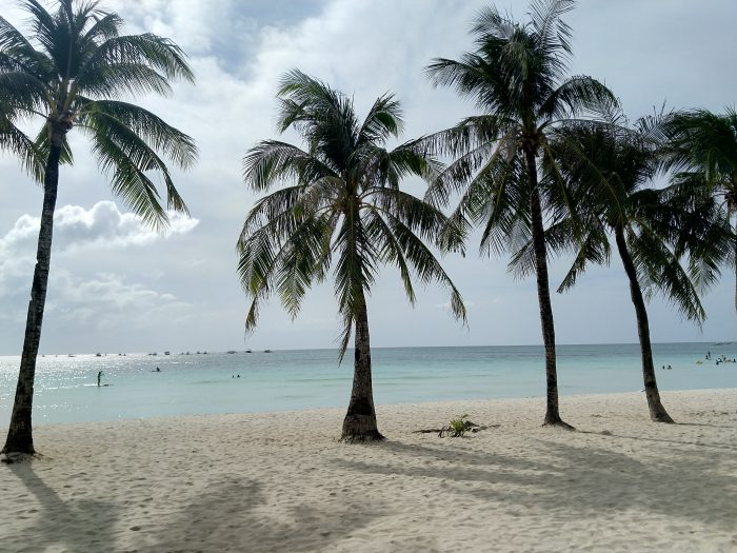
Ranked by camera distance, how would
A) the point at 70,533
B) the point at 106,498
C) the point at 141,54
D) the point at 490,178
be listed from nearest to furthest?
1. the point at 70,533
2. the point at 106,498
3. the point at 141,54
4. the point at 490,178

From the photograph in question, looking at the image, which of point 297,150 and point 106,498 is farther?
point 297,150

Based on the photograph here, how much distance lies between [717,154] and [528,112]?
397 centimetres

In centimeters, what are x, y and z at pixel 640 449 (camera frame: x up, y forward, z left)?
(-313, 975, -493)

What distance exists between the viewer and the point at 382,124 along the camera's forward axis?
12.3 metres

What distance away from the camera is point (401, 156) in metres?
12.1

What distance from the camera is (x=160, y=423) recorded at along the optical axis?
15.5 metres

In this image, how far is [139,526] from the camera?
5645 millimetres

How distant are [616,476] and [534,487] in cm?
143

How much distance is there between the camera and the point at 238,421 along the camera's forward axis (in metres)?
15.8

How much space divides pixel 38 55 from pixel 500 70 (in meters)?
9.58

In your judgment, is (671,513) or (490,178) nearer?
(671,513)

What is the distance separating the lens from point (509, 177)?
1304cm

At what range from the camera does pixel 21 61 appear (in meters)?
10.1

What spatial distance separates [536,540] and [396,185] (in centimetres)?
833

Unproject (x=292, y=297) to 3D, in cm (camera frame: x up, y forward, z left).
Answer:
(-44, 1130, 160)

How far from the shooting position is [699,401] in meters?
19.5

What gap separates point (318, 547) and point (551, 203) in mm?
11147

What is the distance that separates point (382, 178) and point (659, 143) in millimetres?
7154

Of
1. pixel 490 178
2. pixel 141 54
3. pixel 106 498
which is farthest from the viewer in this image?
pixel 490 178

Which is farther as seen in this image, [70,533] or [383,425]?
[383,425]

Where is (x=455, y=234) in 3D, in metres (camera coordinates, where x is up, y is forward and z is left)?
(0.91, 11.61, -1.87)

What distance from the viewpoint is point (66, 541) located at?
5188mm
